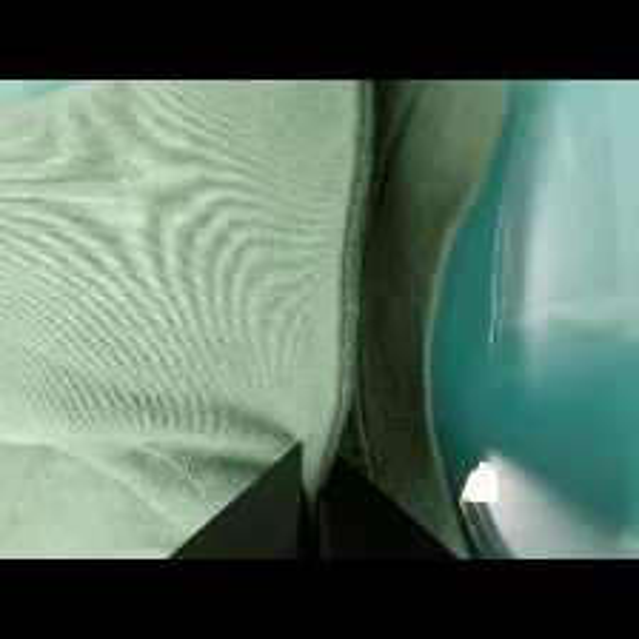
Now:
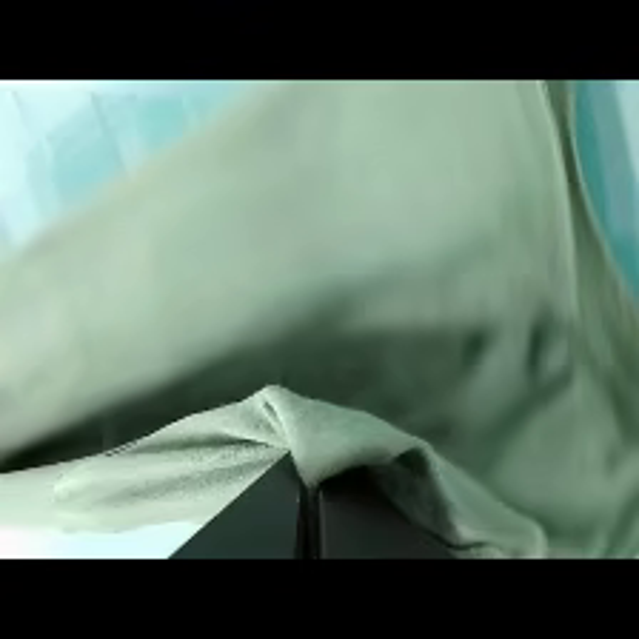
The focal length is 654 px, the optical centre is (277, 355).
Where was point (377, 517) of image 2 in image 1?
on the gripper
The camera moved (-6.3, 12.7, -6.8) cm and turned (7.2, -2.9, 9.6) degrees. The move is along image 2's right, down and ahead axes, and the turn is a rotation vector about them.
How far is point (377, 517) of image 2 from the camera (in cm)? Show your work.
Same point in image 1: it moves with the camera, so can't triangulate
Depth ≈ 12.0 cm
